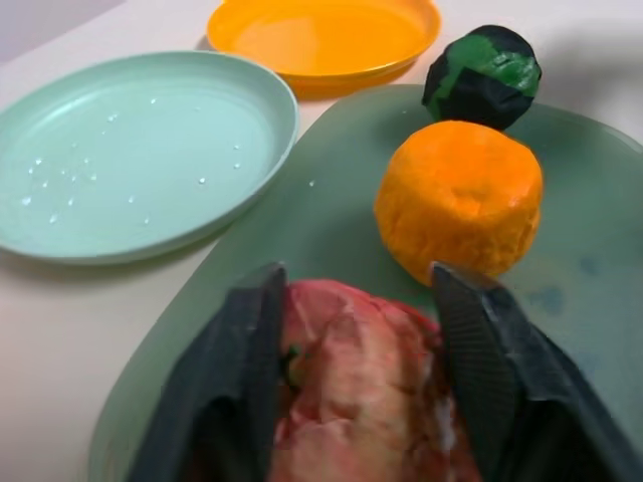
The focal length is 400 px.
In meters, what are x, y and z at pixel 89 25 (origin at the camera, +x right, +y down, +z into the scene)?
(-0.228, -0.214, 0.385)

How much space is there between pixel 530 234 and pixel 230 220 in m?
0.142

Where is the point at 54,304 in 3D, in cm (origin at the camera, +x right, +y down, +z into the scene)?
(-12.8, 3.0, 18.8)

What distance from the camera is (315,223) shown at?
20.7cm

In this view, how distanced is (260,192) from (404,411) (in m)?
0.156

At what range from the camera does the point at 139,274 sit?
0.197 m

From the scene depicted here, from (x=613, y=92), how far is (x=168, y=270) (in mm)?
312

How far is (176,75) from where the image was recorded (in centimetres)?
29.9

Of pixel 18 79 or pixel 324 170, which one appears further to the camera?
pixel 18 79

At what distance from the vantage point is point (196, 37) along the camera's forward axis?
13.77 inches

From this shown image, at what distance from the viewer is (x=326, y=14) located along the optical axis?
36.3 cm

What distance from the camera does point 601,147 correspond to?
23.5 centimetres

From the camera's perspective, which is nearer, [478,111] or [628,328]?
[628,328]

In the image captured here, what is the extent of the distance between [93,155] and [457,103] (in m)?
0.226

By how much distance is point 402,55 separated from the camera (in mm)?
310

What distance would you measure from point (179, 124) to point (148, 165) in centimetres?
4.2

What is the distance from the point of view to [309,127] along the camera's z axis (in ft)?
0.872

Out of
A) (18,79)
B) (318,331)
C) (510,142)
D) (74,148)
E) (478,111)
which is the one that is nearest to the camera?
(318,331)

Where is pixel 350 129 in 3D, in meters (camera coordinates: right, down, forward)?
(0.018, -0.074, 0.257)

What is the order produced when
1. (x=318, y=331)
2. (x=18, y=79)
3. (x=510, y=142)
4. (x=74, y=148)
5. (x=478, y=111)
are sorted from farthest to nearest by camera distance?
(x=18, y=79) > (x=74, y=148) > (x=478, y=111) > (x=510, y=142) > (x=318, y=331)

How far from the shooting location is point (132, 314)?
18.2 centimetres

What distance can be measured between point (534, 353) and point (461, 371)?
0.070 ft

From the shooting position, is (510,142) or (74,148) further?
(74,148)
